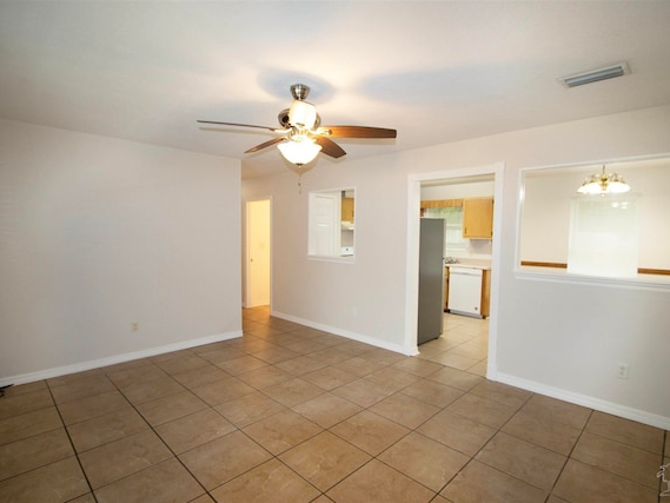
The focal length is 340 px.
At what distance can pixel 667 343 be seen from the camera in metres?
2.56

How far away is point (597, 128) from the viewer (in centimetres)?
278

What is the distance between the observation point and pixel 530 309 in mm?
3244

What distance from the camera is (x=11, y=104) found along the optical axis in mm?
2882

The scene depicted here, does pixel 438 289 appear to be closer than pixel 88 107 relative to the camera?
No

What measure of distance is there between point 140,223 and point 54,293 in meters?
1.10

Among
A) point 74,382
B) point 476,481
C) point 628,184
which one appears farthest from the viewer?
point 628,184

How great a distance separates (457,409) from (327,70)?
2.89m

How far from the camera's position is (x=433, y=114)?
2.86 metres

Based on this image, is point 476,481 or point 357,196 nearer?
point 476,481

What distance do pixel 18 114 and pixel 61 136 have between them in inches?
16.8

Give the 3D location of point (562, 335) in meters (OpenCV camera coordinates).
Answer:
(2.13, 0.78, 3.06)

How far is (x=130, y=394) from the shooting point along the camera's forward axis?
3233 millimetres

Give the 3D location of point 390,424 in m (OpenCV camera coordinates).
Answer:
(0.45, 1.39, 2.69)

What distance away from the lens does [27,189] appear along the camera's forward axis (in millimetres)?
3418

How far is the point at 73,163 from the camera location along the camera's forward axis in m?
3.64

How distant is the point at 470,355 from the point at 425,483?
2.47 metres

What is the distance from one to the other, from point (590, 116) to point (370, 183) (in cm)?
246

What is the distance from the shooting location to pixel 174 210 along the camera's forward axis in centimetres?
436

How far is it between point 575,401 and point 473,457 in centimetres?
142

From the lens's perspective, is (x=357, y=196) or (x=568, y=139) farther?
(x=357, y=196)

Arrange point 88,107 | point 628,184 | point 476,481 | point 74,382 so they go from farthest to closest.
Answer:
point 628,184
point 74,382
point 88,107
point 476,481

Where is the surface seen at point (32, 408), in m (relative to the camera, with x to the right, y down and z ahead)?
(-2.59, 1.34, 2.97)
